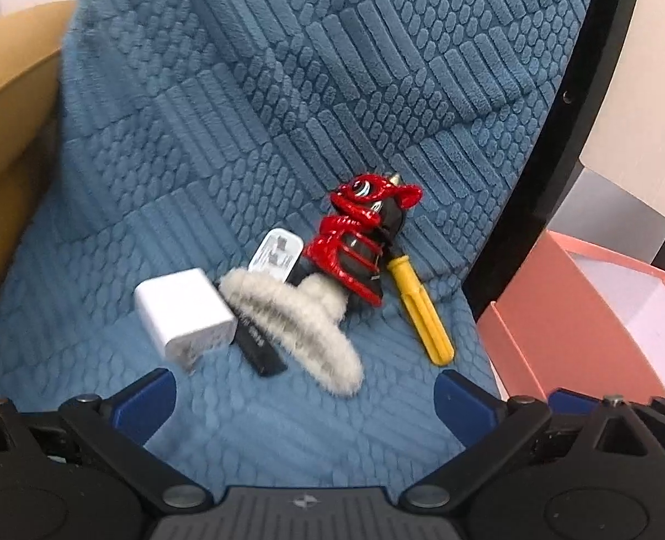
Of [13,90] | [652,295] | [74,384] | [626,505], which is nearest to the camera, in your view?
[626,505]

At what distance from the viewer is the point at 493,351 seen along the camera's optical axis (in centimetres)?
36.1

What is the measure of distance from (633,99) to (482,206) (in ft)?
0.62

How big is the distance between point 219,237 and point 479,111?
213 millimetres

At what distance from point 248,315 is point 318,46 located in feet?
0.61

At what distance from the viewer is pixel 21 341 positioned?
0.19 metres

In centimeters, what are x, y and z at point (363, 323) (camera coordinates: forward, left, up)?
(33.0, -2.4, -4.3)

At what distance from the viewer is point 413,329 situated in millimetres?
343

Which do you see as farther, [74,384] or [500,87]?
[500,87]

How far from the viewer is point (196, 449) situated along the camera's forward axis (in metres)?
0.21

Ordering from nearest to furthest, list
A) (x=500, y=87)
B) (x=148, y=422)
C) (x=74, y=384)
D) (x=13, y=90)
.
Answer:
(x=148, y=422)
(x=13, y=90)
(x=74, y=384)
(x=500, y=87)

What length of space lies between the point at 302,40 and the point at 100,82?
13.0 centimetres

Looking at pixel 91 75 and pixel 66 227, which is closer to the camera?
pixel 91 75

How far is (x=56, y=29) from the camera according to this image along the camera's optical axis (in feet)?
0.64

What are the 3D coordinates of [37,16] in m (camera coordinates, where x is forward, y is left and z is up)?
(0.198, 0.207, 0.184)

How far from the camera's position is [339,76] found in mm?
254

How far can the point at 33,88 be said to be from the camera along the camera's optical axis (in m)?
0.17

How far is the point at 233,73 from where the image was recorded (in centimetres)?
23.8

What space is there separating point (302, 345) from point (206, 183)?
5.06 inches

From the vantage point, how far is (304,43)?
0.780 ft

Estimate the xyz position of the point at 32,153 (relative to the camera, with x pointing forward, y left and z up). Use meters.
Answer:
(0.208, 0.191, 0.076)

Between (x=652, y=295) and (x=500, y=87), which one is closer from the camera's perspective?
(x=500, y=87)

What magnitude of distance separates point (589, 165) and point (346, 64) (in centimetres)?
23.5
